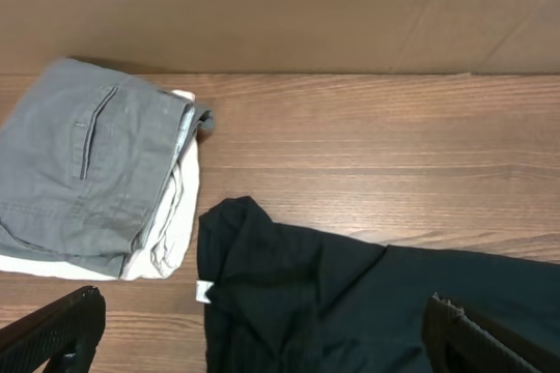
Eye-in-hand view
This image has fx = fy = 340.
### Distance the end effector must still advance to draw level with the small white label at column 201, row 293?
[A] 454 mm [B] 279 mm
[B] 279 mm

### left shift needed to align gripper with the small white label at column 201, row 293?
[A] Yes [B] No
[A] Yes

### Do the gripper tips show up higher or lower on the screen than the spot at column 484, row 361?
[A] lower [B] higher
[B] higher

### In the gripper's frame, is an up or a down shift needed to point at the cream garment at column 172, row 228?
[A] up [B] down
[B] down

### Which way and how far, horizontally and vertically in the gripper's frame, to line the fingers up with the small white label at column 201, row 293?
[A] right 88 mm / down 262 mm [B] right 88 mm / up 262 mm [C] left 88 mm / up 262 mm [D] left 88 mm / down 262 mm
[D] left 88 mm / down 262 mm

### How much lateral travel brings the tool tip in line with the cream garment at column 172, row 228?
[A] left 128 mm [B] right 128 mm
[A] left 128 mm

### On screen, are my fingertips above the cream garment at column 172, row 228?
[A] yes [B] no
[B] no

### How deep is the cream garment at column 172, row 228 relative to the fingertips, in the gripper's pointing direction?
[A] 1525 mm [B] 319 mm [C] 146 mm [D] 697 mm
[B] 319 mm

